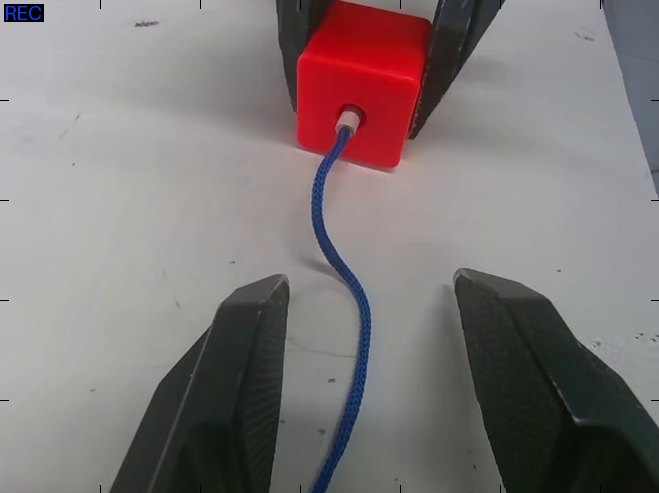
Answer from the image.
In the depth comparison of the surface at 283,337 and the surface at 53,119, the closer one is the surface at 283,337.
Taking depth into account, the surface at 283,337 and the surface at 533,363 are 47 mm apart.
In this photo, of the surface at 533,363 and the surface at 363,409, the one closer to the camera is the surface at 533,363.
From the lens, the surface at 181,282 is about 101 mm away.
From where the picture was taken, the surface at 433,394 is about 91 mm away.
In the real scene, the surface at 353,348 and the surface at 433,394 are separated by 19 mm, point to point.
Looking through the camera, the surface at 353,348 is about 95 mm away.
